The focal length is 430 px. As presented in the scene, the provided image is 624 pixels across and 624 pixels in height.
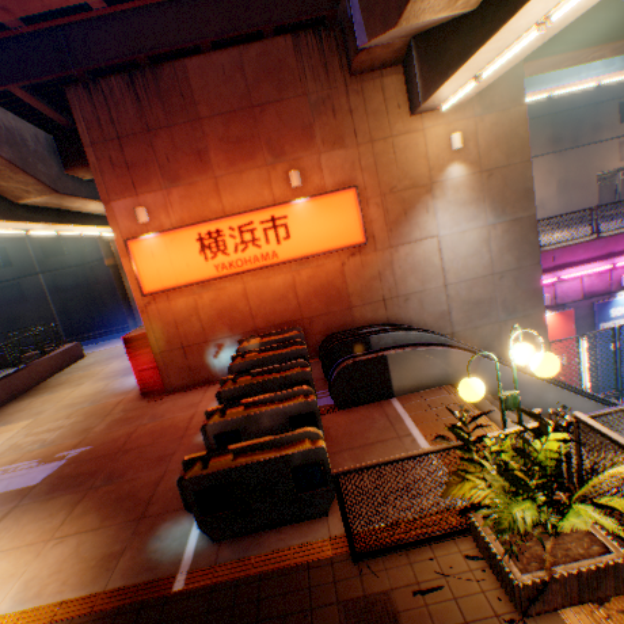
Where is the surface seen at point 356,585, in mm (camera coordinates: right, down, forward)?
(484, 3020, 4539)

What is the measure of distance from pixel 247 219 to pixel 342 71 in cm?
470

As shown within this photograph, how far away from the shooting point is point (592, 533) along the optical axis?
402 centimetres

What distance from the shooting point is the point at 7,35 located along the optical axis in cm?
978

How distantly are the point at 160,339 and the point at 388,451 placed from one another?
8.58 meters

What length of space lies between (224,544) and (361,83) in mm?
11816

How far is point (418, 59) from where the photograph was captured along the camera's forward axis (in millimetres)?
11138

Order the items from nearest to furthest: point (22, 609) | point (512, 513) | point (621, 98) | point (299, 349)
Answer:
point (512, 513) < point (22, 609) < point (299, 349) < point (621, 98)

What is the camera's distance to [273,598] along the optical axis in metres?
4.60

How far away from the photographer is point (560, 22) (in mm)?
7793

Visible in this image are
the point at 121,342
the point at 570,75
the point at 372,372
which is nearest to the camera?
the point at 372,372

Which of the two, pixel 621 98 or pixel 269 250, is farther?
pixel 621 98

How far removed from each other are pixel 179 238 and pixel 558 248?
48.4 feet

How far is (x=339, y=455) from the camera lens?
739 cm

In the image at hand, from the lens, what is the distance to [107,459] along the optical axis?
948cm

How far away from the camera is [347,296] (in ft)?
43.8

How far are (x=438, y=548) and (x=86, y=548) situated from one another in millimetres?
5204

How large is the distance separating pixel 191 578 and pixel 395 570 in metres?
2.55

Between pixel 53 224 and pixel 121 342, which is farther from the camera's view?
pixel 121 342

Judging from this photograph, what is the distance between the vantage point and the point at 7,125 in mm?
12788

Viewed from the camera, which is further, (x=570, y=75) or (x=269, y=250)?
(x=570, y=75)

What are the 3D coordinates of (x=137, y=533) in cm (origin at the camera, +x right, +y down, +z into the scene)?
(-268, 342, 641)

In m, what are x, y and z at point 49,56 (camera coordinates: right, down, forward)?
(-6.85, -6.60, 11.95)
